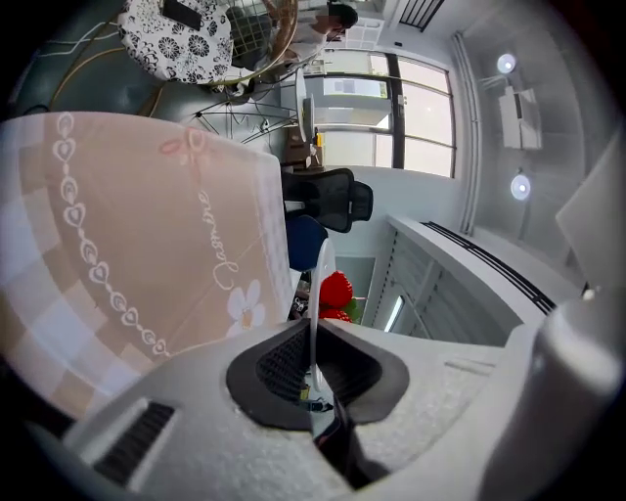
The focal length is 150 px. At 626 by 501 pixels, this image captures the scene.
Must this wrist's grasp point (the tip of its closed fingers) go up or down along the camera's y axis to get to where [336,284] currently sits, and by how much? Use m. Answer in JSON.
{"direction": "up", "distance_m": 0.021}

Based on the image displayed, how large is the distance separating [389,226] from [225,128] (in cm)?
384.3

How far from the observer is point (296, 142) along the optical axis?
8.341 ft

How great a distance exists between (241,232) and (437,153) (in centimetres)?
507.6

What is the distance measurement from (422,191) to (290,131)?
3380 millimetres

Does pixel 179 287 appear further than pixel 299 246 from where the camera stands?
No

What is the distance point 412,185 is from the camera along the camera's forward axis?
3081 millimetres

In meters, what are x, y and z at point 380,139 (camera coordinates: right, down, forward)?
(1.693, -2.742, 3.067)

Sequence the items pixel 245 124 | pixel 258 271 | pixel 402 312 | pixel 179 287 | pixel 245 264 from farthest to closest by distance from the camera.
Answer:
pixel 402 312
pixel 245 124
pixel 258 271
pixel 245 264
pixel 179 287

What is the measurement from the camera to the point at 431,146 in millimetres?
2847

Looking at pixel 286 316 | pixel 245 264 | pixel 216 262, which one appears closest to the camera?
pixel 216 262

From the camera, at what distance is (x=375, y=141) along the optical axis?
3.104 meters

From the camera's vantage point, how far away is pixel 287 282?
606 mm

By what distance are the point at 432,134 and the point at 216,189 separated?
5088mm

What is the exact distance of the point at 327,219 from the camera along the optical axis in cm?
118.5

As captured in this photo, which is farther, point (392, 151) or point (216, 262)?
point (392, 151)

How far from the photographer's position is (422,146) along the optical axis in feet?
9.528

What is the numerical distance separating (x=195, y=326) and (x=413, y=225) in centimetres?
336.1

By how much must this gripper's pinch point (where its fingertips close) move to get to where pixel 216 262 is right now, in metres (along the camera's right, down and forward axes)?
(-0.163, -0.029, 0.102)

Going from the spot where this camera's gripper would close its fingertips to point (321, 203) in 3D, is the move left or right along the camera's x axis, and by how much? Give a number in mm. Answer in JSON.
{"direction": "right", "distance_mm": 55}

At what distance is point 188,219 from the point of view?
153 millimetres

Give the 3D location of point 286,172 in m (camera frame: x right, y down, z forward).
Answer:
(-0.211, -0.583, 1.071)

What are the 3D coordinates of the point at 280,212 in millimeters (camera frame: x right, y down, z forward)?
(-116, -122, 506)

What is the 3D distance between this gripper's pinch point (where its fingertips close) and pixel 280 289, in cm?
44.0

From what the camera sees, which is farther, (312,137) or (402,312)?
(402,312)

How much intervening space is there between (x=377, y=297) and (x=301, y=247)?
4386 millimetres

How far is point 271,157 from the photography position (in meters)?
0.389
